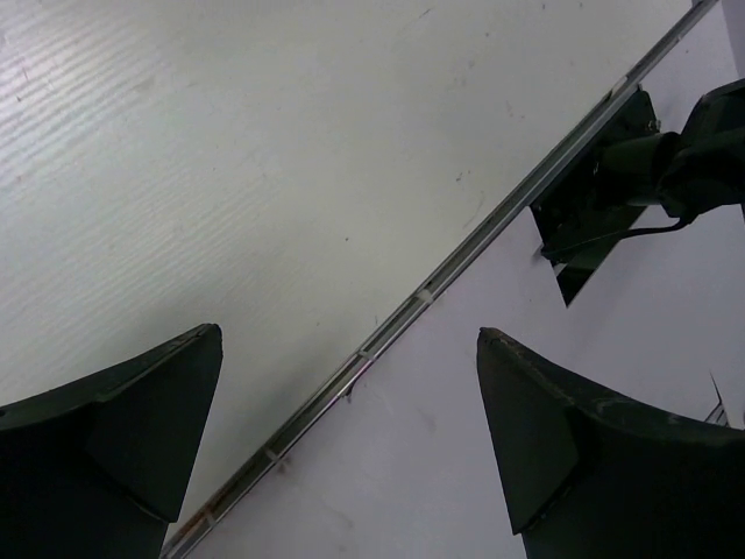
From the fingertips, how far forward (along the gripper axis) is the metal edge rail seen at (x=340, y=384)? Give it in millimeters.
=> About 67 millimeters along the axis.
